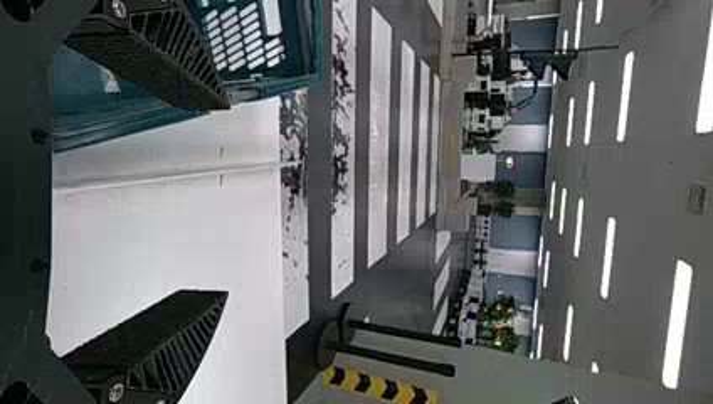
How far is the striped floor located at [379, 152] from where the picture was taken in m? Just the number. 3.39
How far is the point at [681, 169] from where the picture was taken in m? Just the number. 3.48
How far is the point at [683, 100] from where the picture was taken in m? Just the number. 3.56
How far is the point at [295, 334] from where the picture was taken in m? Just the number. 2.17
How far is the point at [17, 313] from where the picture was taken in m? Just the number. 0.13
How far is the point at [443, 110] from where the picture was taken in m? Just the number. 6.47
